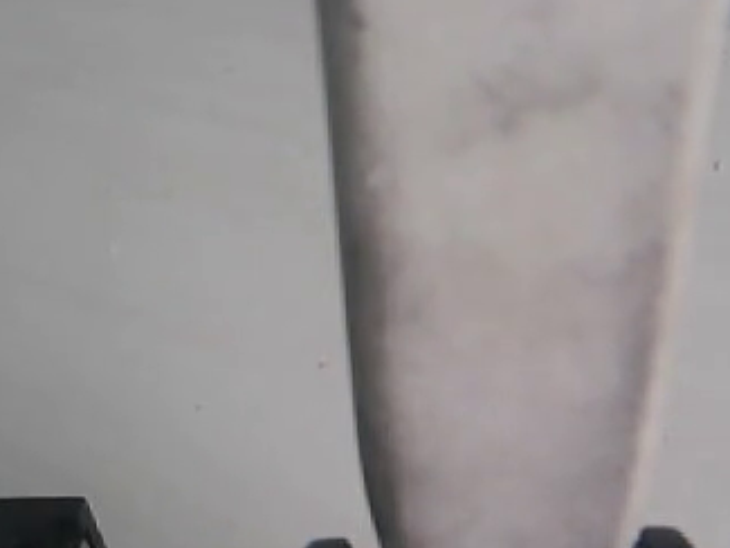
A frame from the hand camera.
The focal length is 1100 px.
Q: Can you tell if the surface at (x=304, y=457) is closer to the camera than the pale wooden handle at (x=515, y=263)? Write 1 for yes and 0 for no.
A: 0
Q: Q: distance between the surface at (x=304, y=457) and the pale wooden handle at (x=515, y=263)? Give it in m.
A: Approximately 0.331 m
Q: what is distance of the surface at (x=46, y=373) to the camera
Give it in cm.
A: Approximately 48.4 cm
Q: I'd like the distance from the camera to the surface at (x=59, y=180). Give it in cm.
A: Approximately 56.8 cm
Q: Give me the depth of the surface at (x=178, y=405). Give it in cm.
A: Approximately 44.5 cm
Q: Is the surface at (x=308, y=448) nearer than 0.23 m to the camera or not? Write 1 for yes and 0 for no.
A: 0
